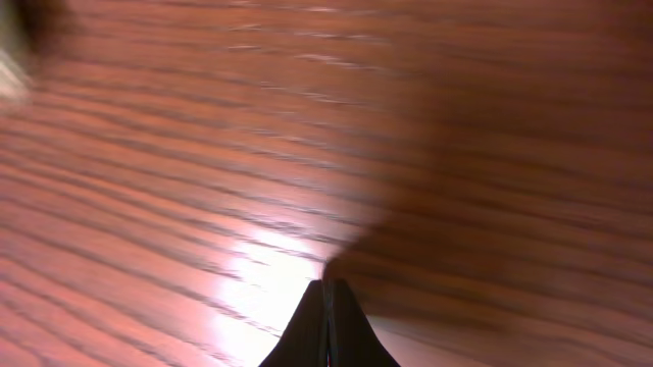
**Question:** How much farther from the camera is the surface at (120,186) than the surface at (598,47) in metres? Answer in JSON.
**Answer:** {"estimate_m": 0.039}

